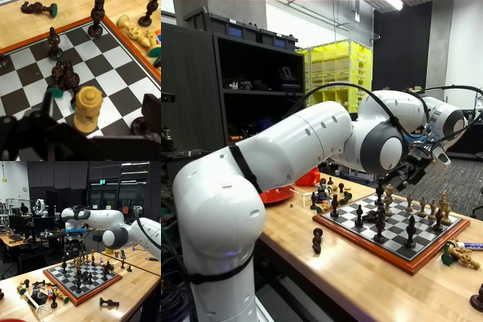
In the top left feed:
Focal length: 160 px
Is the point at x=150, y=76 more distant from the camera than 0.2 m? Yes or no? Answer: Yes
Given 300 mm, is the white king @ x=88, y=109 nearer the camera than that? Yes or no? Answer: Yes
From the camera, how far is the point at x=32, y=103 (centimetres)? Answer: 26.0
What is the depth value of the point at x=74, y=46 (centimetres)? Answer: 32.2
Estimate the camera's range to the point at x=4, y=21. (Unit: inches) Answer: 14.8
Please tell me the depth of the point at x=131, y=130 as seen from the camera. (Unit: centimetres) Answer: 24.5
